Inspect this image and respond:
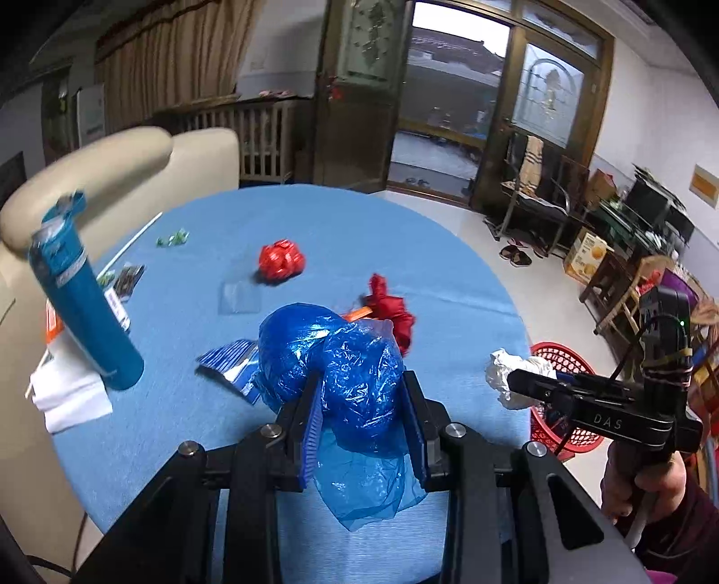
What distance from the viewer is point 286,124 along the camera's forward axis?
166.8cm

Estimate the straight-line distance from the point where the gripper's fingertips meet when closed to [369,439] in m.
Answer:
0.031

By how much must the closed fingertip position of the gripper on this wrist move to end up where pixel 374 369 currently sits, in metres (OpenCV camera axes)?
(0.007, -0.008, -0.015)

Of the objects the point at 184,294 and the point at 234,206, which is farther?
the point at 234,206

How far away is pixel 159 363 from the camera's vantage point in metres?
0.281

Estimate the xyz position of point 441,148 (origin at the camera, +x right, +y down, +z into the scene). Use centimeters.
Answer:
(87.5, -170.3, 248.2)

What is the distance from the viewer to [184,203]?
2.166 ft

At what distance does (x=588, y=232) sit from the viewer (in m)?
1.648

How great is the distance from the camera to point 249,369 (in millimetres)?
276

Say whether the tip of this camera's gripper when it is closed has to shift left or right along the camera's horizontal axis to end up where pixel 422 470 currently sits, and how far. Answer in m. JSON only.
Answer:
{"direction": "right", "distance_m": 0.018}

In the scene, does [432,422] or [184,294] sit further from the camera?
[184,294]

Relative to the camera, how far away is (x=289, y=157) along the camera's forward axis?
1.917 m

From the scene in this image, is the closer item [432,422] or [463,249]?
[432,422]

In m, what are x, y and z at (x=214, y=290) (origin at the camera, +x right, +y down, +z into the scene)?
(-0.225, -0.028, 0.388)

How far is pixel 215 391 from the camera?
0.272 metres

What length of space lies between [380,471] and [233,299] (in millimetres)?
344

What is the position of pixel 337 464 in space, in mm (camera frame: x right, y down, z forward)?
(-10, 70, 110)

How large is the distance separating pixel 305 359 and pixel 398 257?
420 mm

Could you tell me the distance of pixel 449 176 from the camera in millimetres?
2749

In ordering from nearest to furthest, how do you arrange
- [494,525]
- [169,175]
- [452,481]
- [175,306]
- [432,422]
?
[494,525] → [452,481] → [432,422] → [175,306] → [169,175]

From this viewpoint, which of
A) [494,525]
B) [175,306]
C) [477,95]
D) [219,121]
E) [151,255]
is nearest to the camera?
[494,525]

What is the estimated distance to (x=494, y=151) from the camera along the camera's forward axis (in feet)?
6.766

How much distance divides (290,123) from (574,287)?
2624 mm

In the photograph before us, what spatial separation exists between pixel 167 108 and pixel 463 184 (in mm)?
3075

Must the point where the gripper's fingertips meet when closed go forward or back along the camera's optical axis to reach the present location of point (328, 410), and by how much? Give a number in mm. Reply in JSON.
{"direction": "back", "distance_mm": 23}

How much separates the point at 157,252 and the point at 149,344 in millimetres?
255

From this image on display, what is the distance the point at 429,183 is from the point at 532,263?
1507 millimetres
